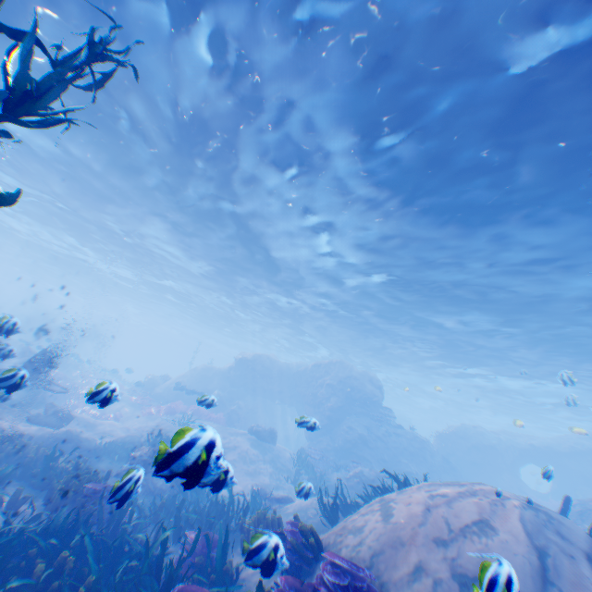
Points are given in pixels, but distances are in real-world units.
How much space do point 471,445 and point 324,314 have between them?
1740 cm

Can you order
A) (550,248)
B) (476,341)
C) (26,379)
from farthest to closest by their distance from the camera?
1. (476,341)
2. (550,248)
3. (26,379)

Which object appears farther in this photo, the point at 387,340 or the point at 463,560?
the point at 387,340

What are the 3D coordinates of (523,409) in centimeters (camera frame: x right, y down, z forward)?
(2690, 1342, 3506)

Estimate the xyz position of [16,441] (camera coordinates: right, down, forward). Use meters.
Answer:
(-9.64, 5.02, 10.20)

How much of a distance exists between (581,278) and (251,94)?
1521cm

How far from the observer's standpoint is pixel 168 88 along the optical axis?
10219 millimetres

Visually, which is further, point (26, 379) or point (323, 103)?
point (323, 103)

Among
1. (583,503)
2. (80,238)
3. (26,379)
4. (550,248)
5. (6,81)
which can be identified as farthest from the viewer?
(80,238)

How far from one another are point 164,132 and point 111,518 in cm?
1302

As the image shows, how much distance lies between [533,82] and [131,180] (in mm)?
17037

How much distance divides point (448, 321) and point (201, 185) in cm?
1747

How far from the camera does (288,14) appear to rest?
7.37 m

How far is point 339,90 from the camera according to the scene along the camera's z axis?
8.64 metres

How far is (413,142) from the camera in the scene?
30.9ft

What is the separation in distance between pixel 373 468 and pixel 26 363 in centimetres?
1882

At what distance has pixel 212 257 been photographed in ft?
71.7

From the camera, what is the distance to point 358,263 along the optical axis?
16734 millimetres

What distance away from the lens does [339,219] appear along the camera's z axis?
13844 mm

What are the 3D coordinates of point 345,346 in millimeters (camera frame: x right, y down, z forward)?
(5502, 5604, 32906)

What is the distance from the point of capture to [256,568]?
6660 mm

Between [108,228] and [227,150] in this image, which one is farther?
[108,228]

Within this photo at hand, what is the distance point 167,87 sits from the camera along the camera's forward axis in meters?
10.2
